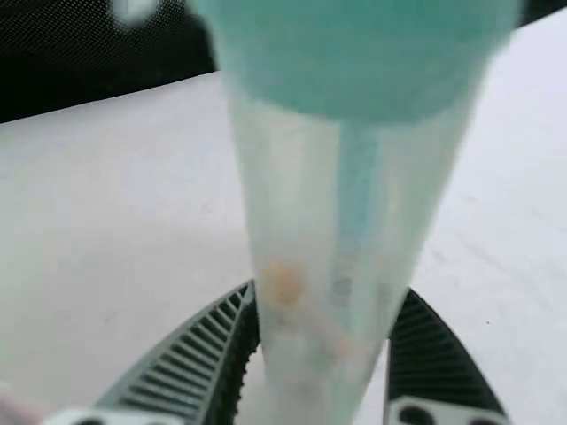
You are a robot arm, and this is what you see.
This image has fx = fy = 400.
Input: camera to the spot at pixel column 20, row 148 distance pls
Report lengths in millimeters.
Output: 368 mm
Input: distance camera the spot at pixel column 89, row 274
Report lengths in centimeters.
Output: 27.2 cm
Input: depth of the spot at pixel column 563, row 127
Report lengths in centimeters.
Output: 34.1 cm
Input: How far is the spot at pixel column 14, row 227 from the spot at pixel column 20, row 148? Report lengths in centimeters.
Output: 10.2 cm
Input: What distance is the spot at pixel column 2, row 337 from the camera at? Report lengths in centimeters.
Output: 24.5 cm
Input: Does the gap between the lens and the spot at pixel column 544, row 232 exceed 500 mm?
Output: Nope
